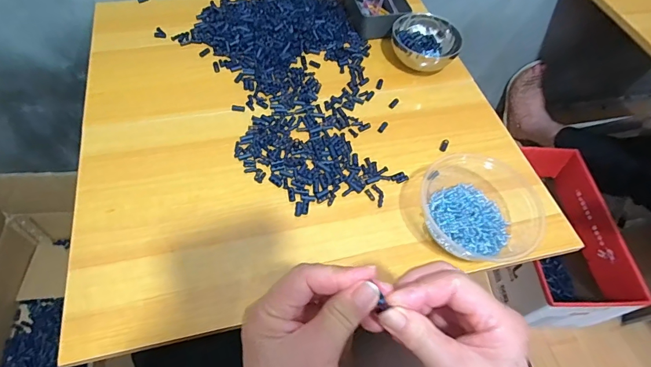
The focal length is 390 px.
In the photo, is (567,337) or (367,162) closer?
(367,162)

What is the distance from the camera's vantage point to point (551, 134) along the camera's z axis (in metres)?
1.07

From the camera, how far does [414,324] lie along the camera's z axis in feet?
0.86

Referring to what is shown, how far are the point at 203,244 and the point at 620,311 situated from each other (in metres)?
0.83

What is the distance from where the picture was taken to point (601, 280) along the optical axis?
87.3 cm

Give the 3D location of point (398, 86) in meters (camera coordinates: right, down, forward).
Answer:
(0.115, -0.154, 0.612)

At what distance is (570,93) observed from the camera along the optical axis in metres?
1.30

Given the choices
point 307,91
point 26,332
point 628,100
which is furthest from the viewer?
point 628,100

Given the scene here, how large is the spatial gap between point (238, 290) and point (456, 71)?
0.48 metres

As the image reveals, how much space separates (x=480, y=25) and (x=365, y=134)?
0.56 m

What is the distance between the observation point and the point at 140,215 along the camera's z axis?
0.45m

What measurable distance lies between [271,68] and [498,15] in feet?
2.04

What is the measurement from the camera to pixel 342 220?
18.85 inches

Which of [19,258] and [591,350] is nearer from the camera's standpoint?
[19,258]

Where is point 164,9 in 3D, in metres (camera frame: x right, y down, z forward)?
(-0.282, -0.304, 0.657)

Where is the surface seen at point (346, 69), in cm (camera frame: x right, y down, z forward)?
(3.2, -18.3, 62.0)

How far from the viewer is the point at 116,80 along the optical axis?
56.4 centimetres

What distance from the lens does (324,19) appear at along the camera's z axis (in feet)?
2.17

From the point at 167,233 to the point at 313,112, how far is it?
0.26 metres

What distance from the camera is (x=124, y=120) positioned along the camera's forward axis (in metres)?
0.52

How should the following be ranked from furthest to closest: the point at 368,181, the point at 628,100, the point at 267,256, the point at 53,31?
the point at 628,100 > the point at 53,31 > the point at 368,181 > the point at 267,256

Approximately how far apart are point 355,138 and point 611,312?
676 mm

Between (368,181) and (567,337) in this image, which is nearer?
(368,181)
